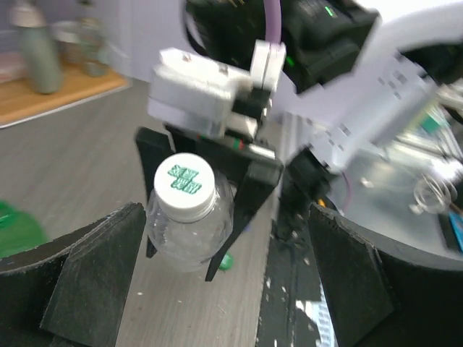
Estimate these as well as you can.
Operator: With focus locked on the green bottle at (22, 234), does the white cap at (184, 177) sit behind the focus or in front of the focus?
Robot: in front of the focus
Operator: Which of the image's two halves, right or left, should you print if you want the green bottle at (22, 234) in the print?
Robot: left
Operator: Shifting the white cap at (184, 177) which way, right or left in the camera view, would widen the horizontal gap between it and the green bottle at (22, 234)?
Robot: right
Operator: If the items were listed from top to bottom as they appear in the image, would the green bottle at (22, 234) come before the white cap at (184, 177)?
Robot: no
